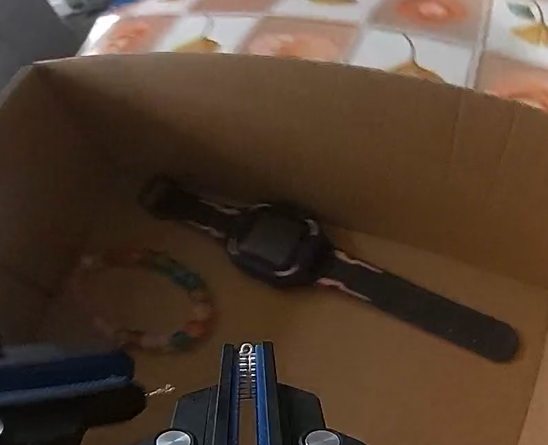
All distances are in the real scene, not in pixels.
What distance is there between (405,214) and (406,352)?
2.60 inches

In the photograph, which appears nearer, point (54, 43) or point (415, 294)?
point (415, 294)

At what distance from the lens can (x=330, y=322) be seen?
0.206m

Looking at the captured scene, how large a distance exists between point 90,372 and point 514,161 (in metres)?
0.160

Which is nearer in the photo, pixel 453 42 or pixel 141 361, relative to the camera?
pixel 141 361

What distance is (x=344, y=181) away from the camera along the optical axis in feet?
0.646

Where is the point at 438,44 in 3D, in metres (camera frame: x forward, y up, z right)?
(0.297, 0.141, 0.129)

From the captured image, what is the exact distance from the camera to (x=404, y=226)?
0.673 feet

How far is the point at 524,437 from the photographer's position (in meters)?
0.152

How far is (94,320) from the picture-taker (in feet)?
0.772

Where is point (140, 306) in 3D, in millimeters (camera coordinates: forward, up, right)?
(233, -48, -77)

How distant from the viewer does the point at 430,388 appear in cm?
17.9

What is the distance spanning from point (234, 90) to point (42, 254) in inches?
6.33

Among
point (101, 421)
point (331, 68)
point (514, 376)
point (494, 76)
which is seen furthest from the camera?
point (494, 76)

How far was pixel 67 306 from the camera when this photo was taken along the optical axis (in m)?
0.246

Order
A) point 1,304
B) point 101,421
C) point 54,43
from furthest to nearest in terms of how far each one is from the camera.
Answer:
point 54,43, point 1,304, point 101,421

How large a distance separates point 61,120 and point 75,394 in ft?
0.606

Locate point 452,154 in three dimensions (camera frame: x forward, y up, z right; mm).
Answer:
(150, 26, 67)

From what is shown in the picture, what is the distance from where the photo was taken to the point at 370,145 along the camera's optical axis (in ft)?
0.552

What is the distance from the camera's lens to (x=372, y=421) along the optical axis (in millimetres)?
178

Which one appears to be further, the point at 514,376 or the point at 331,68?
the point at 514,376

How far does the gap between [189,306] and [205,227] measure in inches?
1.89

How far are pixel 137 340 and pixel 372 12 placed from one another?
321mm
